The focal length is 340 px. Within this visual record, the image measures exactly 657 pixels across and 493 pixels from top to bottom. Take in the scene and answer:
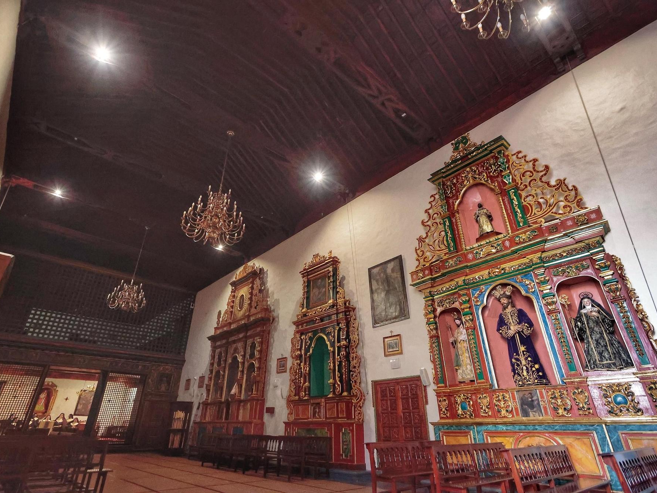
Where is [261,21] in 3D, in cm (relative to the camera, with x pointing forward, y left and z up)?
(605, 119, 399)

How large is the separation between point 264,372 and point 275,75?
748 cm

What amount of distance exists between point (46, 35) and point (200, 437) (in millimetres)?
10643

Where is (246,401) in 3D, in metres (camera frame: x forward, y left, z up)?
(9.46, 2.28, -4.30)

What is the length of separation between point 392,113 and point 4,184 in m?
10.1

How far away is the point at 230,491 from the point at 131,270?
11.6 m

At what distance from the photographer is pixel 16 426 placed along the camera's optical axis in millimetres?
9659

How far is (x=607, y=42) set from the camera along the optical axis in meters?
5.51

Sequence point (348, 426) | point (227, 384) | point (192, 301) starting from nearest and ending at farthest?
point (348, 426), point (227, 384), point (192, 301)

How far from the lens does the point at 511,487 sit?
12.8ft

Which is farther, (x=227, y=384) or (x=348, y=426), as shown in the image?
(x=227, y=384)

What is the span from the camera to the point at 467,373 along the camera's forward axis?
5.39m

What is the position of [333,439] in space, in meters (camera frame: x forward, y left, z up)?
(6.86, -0.10, -3.87)

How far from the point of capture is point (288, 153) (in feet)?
26.7

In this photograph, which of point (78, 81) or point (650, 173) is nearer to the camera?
point (650, 173)

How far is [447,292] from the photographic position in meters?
6.00

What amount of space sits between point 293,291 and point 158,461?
18.6ft

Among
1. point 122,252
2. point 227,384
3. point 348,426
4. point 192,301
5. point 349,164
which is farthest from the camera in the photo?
point 192,301

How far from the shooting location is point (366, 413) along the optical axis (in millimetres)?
6706

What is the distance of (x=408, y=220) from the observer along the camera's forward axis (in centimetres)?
734

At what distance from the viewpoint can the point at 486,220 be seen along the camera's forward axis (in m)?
5.92

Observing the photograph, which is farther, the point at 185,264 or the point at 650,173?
the point at 185,264

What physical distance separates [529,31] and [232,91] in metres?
5.61
